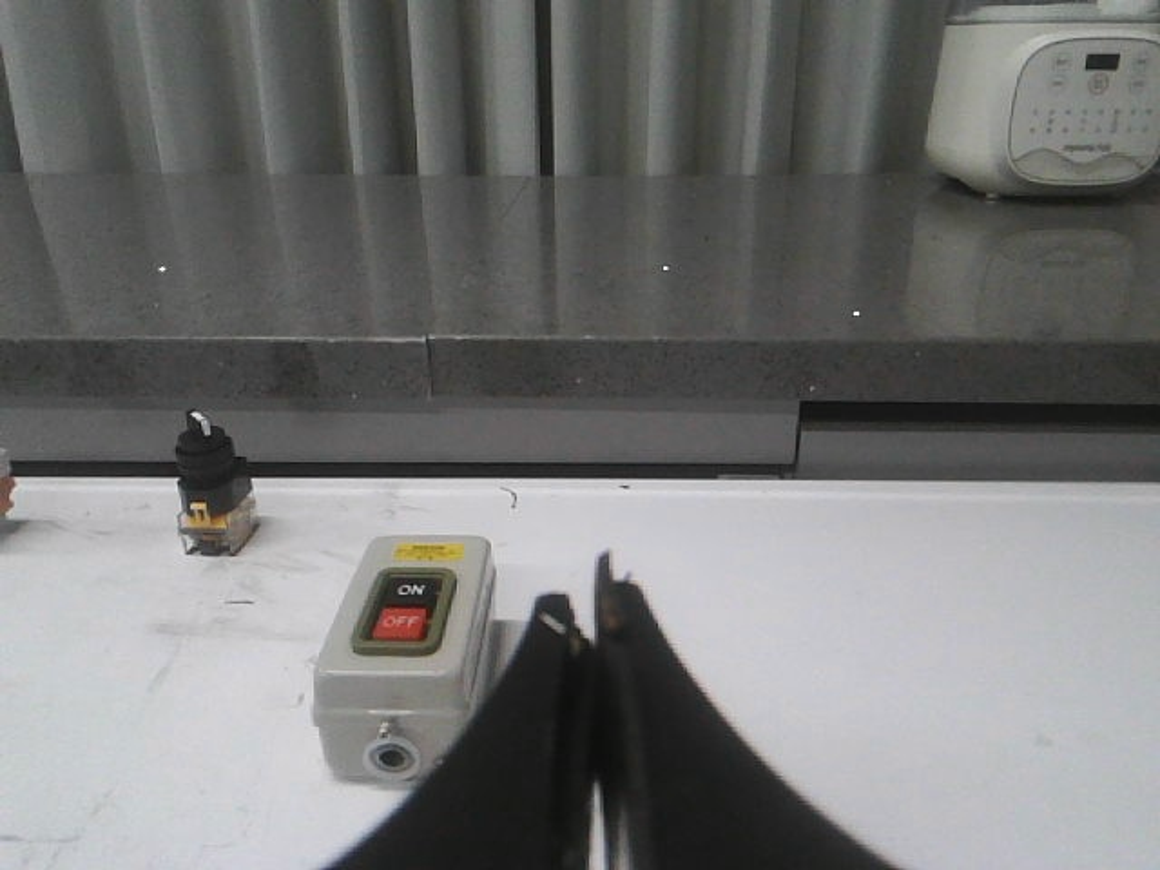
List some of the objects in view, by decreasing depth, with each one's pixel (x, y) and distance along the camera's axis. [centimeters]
white rice cooker: [1041, 98], 80.7 cm
gray switch box: [405, 660], 32.6 cm

